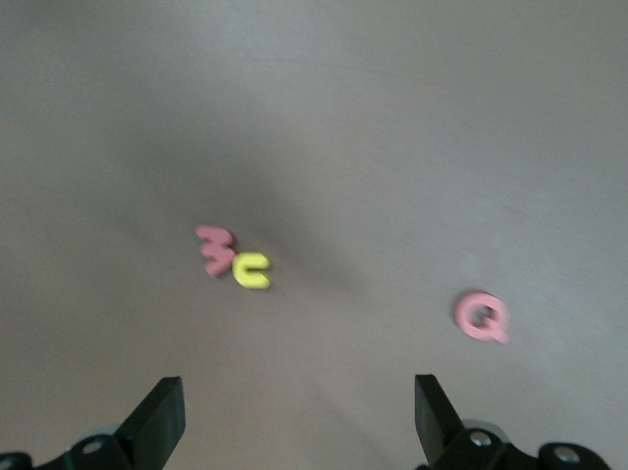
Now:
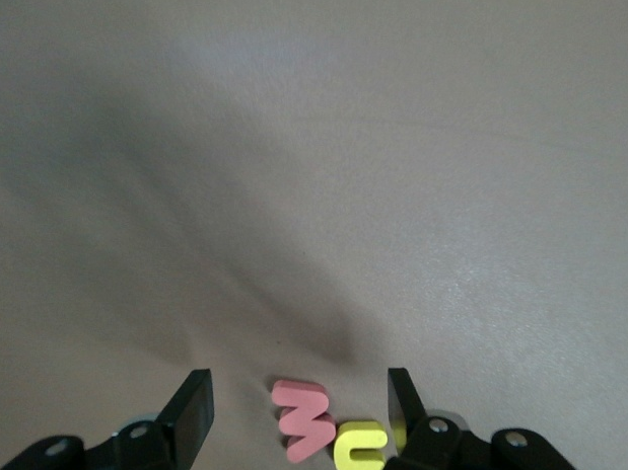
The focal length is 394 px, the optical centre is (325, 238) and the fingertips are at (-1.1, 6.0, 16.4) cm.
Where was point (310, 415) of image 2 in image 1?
[221, 246]
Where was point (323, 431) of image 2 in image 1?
[228, 256]
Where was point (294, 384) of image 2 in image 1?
[211, 226]
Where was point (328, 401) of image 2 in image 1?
[232, 238]
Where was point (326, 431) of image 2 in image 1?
[230, 256]
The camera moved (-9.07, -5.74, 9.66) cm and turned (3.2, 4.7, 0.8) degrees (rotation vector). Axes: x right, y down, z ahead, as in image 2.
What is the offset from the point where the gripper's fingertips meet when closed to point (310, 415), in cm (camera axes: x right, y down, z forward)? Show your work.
Same point in image 1: (221, 246)
Lens distortion: small
With the camera's turn undone = (221, 246) rotated by (-3.2, -4.7, -0.8) degrees = (186, 270)
Parallax in y = 270 - 415 = -145 px
Pixels from centre = 270 - 238 = 32 px
Depth = (focal length × move down - pixels from centre × move ahead) / parallax = (394 × (-5.74) - 32 × 9.66) / (-145) = (-2261.56 - 309.12) / (-145) = -2570.68 / (-145) = 17.7 cm
Right of the camera = (x - centre x) × depth / focal length = (310 - 325) × 17.7 / 394 = -0.7 cm
Down from the camera = (y - centre y) × depth / focal length = (415 - 238) × 17.7 / 394 = 8.0 cm
Offset = (right, down, depth) - fingertips = (-0.7, 8.0, 17.7) - (-1.1, 6.0, 16.4) = (0.4, 2.0, 1.3) cm
Between the fingers? no
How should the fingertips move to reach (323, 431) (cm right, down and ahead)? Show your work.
Same point in image 1: (228, 256)
Lens distortion: small
With the camera's turn undone = (228, 256) rotated by (-3.2, -4.7, -0.8) degrees = (193, 280)
Parallax in y = 280 - 431 = -151 px
Pixels from centre = 280 - 238 = 42 px
Depth = (focal length × move down - pixels from centre × move ahead) / parallax = (394 × (-5.74) - 42 × 9.66) / (-151) = (-2261.56 - 405.72) / (-151) = -2667.28 / (-151) = 17.7 cm
Right of the camera = (x - centre x) × depth / focal length = (323 - 325) × 17.7 / 394 = -0.1 cm
Down from the camera = (y - centre y) × depth / focal length = (431 - 238) × 17.7 / 394 = 8.7 cm
Offset = (right, down, depth) - fingertips = (-0.1, 8.7, 17.7) - (-1.1, 6.0, 16.4) = (1.0, 2.7, 1.3) cm
Between the fingers? no
